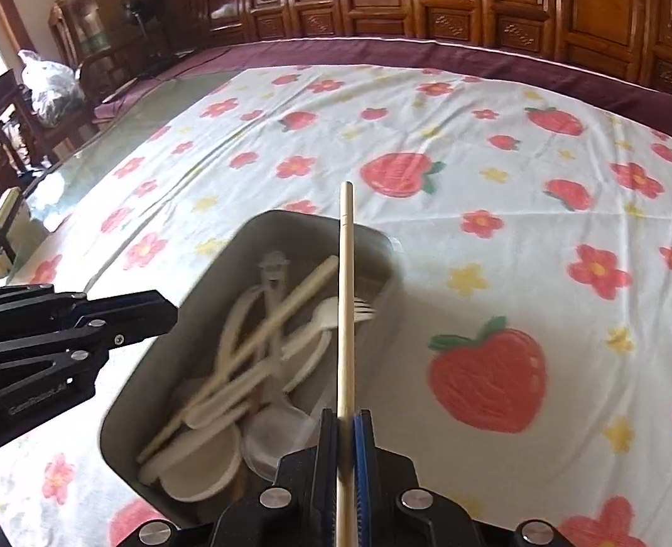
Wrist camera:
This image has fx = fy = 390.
Prompt: The spot at pixel (294, 26) vs the spot at pixel (556, 513): is the first one farther from the camera?
Response: Yes.

Prompt: The spot at pixel (519, 142) vs the spot at pixel (95, 161): is the first one farther from the camera?
Response: No.

Prompt: The spot at pixel (425, 122) vs the spot at pixel (403, 438): is the first one farther from the camera?
Response: Yes.

